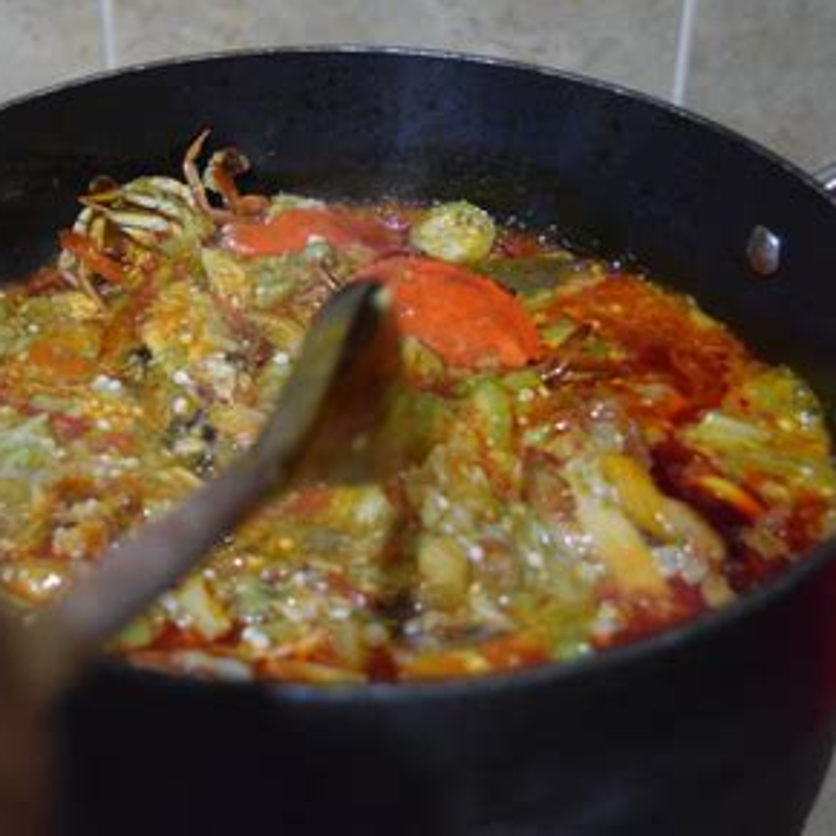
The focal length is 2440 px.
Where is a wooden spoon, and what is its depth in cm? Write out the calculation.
Position in the image: (246, 485)
Opposite edges: (30, 684), (396, 330)
Apparent span = √((396 − 30)² + (684 − 330)²) = 509 px
Actual span ≈ 13.2 cm
Distance = focal length × actual span / apparent span = 2440 × 13.2 / 509 = 63.3 cm
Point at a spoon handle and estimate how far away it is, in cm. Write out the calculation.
Position in the image: (145, 569)
Opposite edges: (33, 670), (275, 459)
Apparent span = √((275 − 33)² + (670 − 459)²) = 321 px
Actual span ≈ 7.7 cm
Distance = focal length × actual span / apparent span = 2440 × 7.7 / 321 = 58.5 cm
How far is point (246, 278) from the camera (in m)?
0.92
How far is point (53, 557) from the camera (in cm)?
79.5
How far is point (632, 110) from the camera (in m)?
0.90
